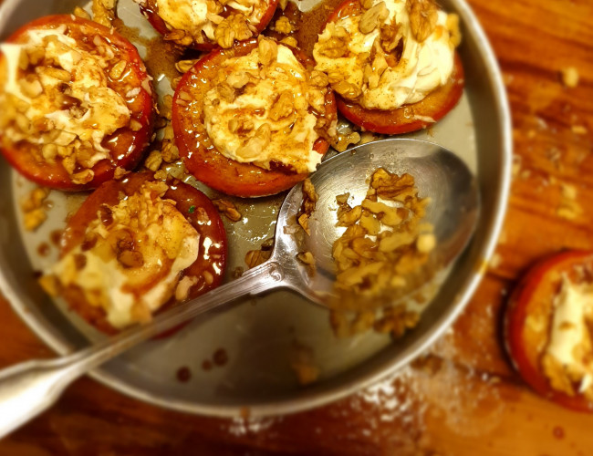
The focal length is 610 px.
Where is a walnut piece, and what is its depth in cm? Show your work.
Position in the image: (35, 209)
Edge pixels: (29, 230), (40, 187)
Size in the image = √((40 - 29)² + (230 - 187)²) = 44 px
True size ≈ 1.7 cm
Distance from the camera = focal length × true size / size in the image = 610 × 1.7 / 44 = 23.6 cm
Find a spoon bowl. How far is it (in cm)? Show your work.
Position in the image: (355, 181)
Edge pixels: (275, 244), (470, 171)
Size in the image = √((470 - 275)² + (244 - 171)²) = 208 px
True size ≈ 9.4 cm
Distance from the camera = focal length × true size / size in the image = 610 × 9.4 / 208 = 27.6 cm
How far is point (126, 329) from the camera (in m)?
0.22
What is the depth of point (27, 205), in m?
0.24
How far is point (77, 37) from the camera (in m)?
0.27
